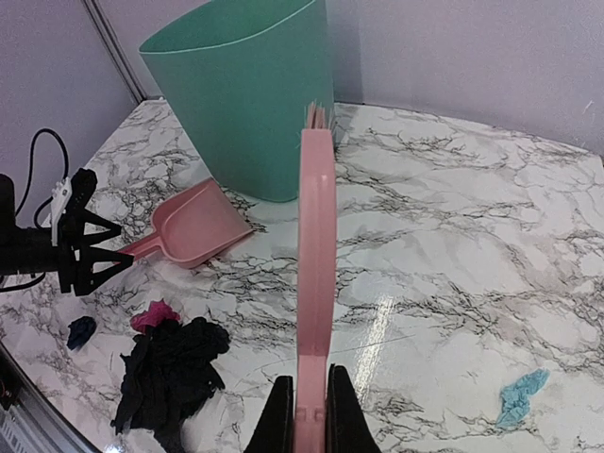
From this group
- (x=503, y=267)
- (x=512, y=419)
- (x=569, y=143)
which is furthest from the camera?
(x=569, y=143)

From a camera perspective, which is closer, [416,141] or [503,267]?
[503,267]

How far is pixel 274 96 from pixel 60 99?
65.1cm

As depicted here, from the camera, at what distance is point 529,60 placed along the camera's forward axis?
15.30 inches

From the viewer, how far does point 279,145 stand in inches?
15.52

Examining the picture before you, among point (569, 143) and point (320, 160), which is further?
point (569, 143)

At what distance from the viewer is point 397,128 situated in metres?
0.538

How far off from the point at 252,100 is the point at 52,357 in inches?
19.45

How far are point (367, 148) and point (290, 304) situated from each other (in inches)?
11.36

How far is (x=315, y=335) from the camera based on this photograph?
0.084 metres

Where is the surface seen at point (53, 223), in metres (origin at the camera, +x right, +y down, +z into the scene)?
(-0.279, -0.001, 0.306)

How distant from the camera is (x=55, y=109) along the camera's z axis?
61.6cm

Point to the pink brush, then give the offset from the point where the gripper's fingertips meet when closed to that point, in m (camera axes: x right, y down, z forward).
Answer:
(316,283), offset (0.004, -0.037, -0.014)

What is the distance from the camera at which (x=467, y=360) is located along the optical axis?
30.4 centimetres

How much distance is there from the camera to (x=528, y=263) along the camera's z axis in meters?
0.348

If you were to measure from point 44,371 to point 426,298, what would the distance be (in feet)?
1.900

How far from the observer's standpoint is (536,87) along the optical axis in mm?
416

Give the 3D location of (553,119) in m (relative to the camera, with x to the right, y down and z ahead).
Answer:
(0.474, -0.191, 0.441)
